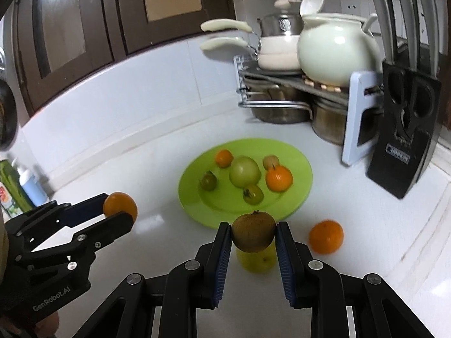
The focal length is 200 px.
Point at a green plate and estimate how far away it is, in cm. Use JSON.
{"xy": [222, 204], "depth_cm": 29.6}
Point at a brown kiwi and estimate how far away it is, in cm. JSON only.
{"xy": [254, 229], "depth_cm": 11.0}
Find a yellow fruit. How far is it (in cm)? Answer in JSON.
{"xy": [260, 262], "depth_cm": 18.7}
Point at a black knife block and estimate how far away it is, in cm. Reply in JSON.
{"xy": [405, 148], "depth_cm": 22.6}
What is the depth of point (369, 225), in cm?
23.6
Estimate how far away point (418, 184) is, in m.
0.270
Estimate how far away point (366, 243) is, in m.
0.215
